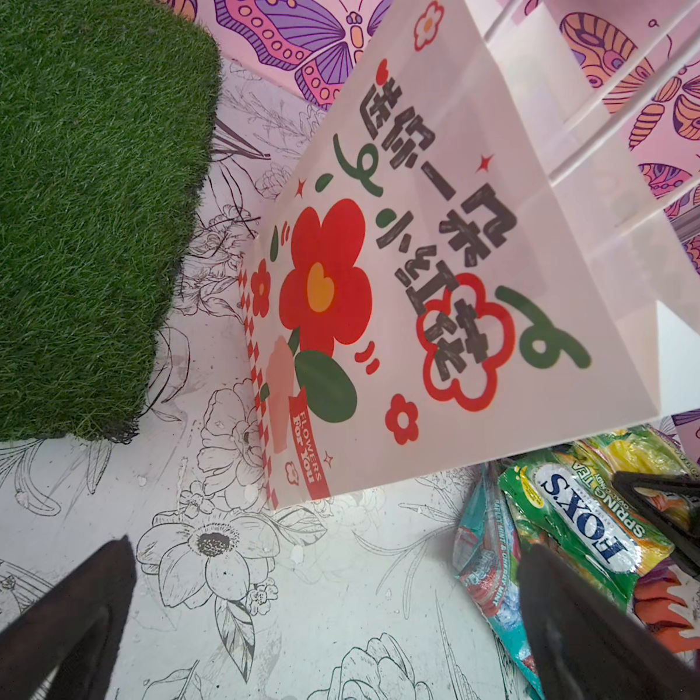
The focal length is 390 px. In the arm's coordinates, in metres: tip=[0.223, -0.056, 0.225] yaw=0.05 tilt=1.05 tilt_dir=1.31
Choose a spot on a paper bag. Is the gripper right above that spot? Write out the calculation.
Paper bag: pixel (464, 326)
Where the gripper would land: (174, 570)
Error right in the picture: about 0.061 m
Error up in the picture: about 0.079 m
Picture right, in the arm's axes = (cos(yaw), sin(yaw)) = (cos(0.05), sin(0.05)) = (0.999, 0.050)
Picture up, in the arm's axes = (-sin(yaw), cos(yaw)) = (-0.050, 0.999)
Move = error right * picture right + error up * picture up = 0.061 * (0.999, 0.050) + 0.079 * (-0.050, 0.999) = (0.057, 0.082) m
New position = tip + move = (0.223, -0.056) + (0.057, 0.082) = (0.280, 0.026) m
Distance to move = sqrt(0.057^2 + 0.082^2) = 0.100 m
Lined up (within 0.02 m)? 0.100 >= 0.02, so no
